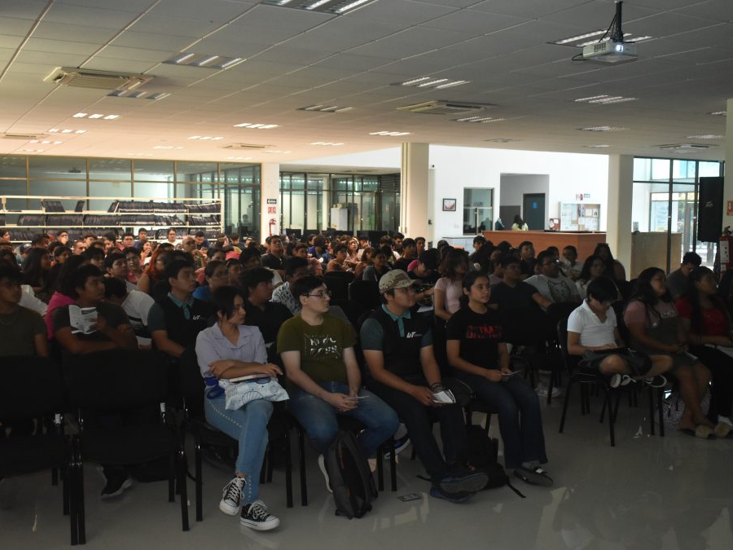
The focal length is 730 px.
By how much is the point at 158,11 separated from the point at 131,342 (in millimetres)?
2748

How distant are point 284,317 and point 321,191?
966 inches

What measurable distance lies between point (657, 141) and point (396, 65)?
10.9 meters

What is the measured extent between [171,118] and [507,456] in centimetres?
975

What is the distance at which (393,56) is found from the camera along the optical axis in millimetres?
7663

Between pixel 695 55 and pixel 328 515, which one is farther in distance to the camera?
pixel 695 55

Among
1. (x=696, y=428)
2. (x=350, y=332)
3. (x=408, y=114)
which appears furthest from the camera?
(x=408, y=114)

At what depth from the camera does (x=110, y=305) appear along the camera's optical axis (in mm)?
5160

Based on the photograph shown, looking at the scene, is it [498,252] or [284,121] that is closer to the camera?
[498,252]

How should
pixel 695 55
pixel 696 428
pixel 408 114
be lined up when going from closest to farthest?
pixel 696 428 < pixel 695 55 < pixel 408 114

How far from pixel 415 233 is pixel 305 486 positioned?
43.4 feet

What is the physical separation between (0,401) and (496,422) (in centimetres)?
388

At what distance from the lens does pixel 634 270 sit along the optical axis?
1836 cm

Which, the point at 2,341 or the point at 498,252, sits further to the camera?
the point at 498,252

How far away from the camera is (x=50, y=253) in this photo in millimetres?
10026

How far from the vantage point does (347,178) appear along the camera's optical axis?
3021 cm

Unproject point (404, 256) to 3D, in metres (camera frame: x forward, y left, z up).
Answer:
(11.37, -0.59, 0.29)

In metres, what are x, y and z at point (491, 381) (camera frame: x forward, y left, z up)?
(5.05, -0.86, -0.74)

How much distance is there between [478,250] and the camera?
10610mm

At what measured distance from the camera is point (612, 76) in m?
8.71

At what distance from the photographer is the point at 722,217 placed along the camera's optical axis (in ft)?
36.0

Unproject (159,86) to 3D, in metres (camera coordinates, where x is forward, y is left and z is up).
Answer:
(9.42, 2.70, 2.45)

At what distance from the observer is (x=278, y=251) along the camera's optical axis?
36.0 ft
